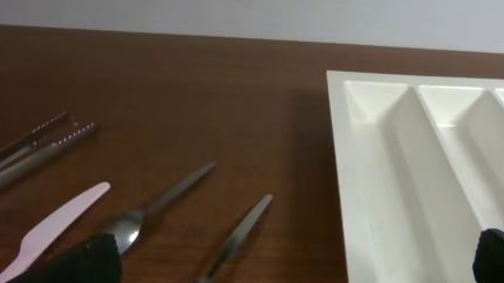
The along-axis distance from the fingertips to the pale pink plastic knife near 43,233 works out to 13.8 cm.
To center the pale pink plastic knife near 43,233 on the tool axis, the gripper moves 19.1 cm to the left and 12.6 cm down.
